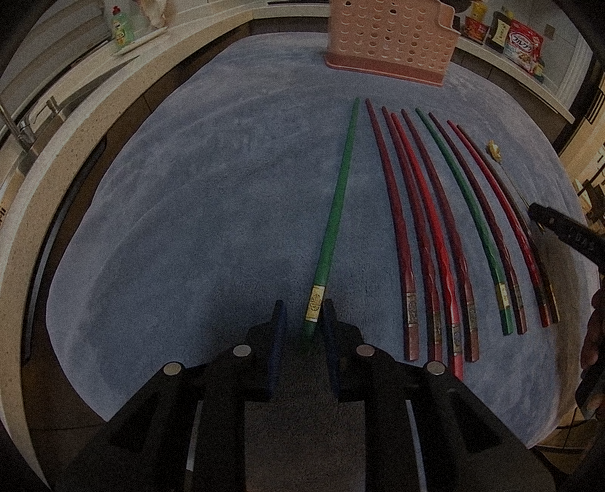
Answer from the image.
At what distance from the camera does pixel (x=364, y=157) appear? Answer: 171 mm
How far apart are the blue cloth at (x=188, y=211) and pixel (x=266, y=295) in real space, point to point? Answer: 83 mm
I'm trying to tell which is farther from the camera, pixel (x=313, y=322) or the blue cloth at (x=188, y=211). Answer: the blue cloth at (x=188, y=211)
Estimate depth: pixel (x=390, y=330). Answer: 120 mm
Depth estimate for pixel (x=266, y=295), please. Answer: 128 mm
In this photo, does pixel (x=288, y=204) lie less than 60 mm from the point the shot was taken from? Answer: no
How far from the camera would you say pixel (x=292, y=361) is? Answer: 113 mm
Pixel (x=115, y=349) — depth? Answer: 109 mm
